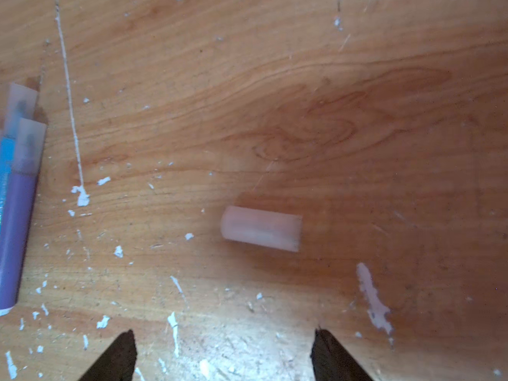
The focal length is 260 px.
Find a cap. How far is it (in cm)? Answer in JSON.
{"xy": [261, 229], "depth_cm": 11.8}
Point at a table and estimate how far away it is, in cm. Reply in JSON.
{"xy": [423, 133], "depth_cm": 10.5}
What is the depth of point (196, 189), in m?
0.14
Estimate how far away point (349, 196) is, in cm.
11.4
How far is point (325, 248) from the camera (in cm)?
11.7
